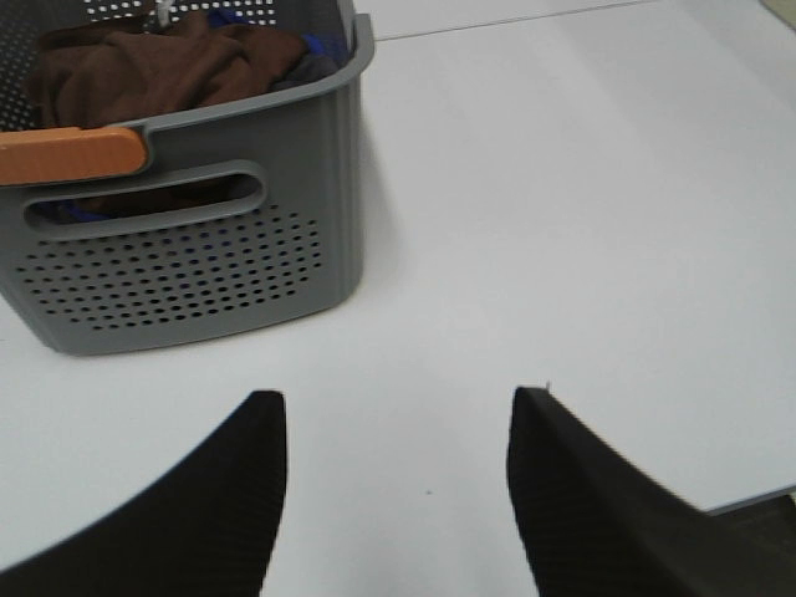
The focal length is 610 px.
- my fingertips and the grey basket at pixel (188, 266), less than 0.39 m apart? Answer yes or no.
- yes
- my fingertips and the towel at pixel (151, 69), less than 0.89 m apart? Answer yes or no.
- yes
